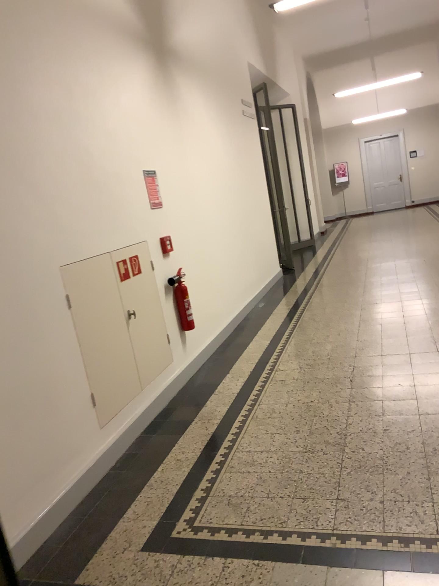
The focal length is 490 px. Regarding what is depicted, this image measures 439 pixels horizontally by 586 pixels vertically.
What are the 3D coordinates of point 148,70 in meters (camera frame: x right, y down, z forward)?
(-0.59, -1.83, 4.13)

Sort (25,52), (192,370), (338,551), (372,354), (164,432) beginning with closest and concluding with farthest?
(338,551)
(25,52)
(164,432)
(372,354)
(192,370)

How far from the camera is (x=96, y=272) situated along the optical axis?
3.04 m

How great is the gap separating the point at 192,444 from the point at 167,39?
12.2ft

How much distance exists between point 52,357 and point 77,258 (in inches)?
24.6

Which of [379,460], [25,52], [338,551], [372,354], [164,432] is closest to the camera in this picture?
[338,551]

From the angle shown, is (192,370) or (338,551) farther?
(192,370)

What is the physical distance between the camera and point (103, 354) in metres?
3.02

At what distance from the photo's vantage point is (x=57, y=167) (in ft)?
9.13

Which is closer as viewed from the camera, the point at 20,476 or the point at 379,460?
the point at 20,476

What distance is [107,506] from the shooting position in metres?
2.47

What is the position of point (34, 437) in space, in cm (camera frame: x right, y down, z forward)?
(-89, 73, 236)

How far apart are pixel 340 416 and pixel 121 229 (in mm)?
1914

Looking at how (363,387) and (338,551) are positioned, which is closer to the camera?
(338,551)

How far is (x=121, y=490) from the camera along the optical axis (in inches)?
102

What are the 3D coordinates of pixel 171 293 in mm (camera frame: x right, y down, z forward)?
(-390, 53, 4043)

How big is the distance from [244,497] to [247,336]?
2691 millimetres

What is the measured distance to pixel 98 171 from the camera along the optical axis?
3205 mm

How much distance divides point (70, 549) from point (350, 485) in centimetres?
130

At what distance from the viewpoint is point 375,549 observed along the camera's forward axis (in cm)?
188

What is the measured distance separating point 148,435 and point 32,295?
1265mm

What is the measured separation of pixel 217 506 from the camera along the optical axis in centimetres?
231

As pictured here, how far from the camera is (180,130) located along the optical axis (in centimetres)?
469
